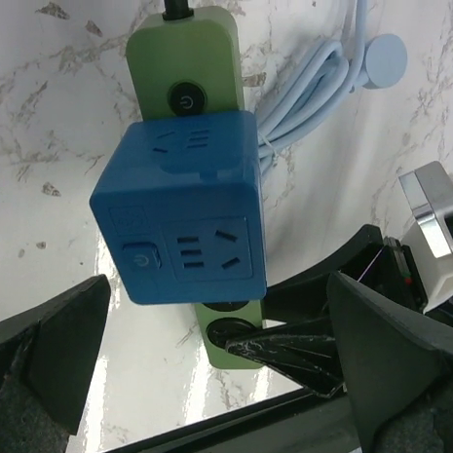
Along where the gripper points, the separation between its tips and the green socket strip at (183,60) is 7.0 cm.
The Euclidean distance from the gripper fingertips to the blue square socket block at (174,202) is 4.0 cm.
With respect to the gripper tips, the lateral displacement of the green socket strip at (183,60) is 1.3 cm left.
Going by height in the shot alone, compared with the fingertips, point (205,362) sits lower.
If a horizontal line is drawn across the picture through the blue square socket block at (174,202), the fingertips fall below it.
